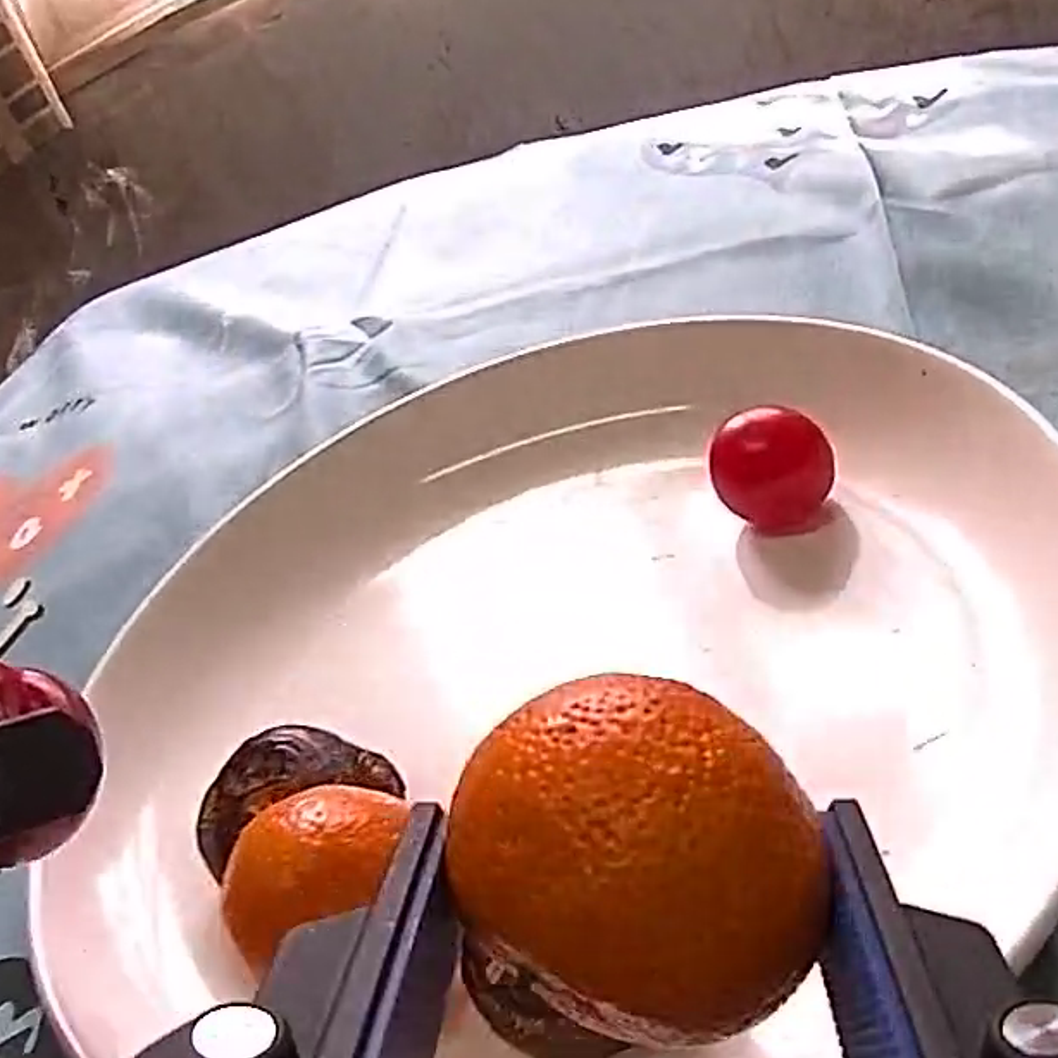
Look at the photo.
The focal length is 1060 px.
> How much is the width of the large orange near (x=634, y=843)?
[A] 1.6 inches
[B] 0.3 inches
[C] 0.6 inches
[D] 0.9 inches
A
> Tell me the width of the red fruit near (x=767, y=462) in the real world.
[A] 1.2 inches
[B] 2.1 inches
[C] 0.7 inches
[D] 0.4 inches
A
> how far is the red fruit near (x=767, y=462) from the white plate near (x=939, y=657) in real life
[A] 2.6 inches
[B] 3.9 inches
A
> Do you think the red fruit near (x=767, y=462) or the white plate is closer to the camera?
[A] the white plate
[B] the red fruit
A
